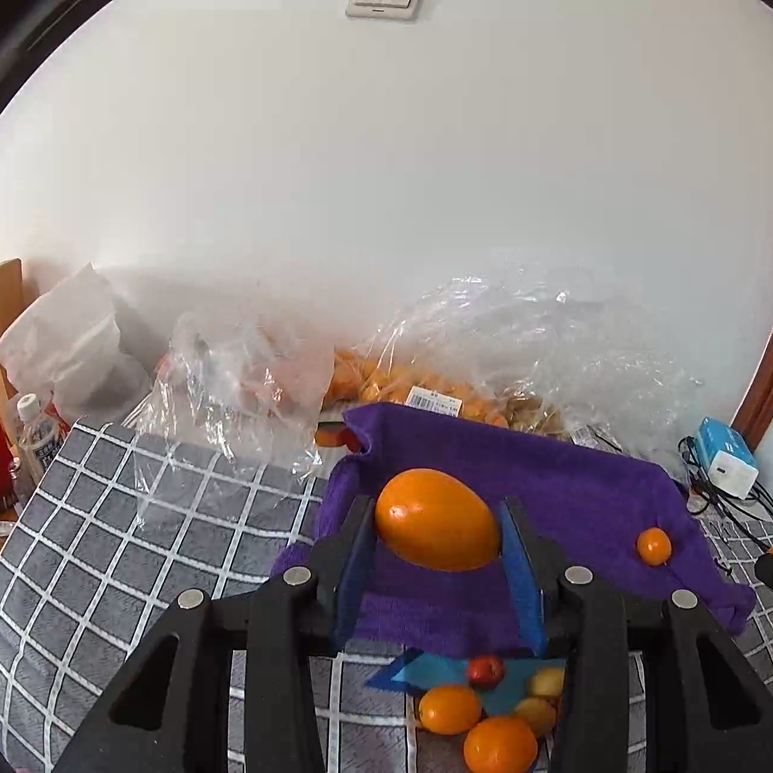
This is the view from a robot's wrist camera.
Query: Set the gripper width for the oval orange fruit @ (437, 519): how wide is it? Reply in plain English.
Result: Close to 1.4 inches.
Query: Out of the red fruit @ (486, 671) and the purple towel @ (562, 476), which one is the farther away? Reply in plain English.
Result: It would be the purple towel.
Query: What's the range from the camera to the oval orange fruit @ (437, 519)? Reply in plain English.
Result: Somewhere near 4.0 inches.
